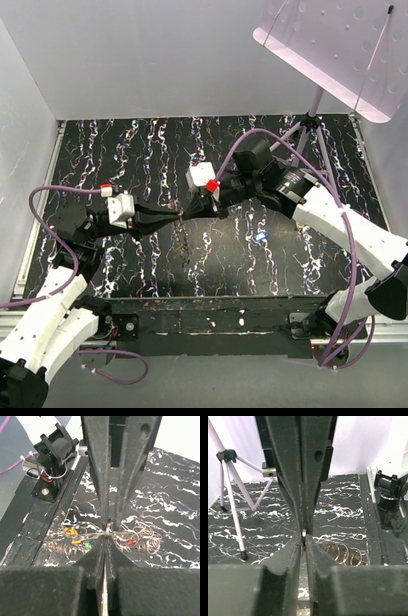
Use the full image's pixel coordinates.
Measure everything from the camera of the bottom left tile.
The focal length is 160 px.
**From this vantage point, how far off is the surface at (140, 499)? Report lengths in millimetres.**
509

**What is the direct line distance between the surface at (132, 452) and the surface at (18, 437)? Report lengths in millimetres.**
550

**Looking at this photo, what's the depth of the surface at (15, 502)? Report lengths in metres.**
0.454

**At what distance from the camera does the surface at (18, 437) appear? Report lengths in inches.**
21.2

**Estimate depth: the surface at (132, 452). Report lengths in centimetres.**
12.0

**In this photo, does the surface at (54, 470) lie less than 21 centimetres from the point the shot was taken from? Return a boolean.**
false

